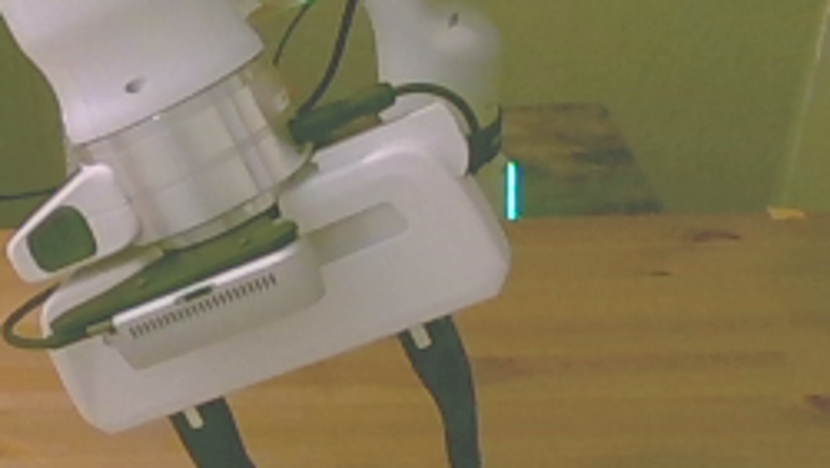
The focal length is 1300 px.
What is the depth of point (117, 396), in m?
0.572
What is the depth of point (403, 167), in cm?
50.2
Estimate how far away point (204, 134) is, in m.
0.491
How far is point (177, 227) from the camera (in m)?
0.505
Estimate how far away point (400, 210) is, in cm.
51.3
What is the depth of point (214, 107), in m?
0.491
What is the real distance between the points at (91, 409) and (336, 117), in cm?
17.1
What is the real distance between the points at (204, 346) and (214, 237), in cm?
5.7
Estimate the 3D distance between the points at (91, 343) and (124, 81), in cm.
12.8
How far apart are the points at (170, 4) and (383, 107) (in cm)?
9.2
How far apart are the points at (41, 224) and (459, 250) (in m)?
0.169
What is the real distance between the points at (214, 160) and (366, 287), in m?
0.083
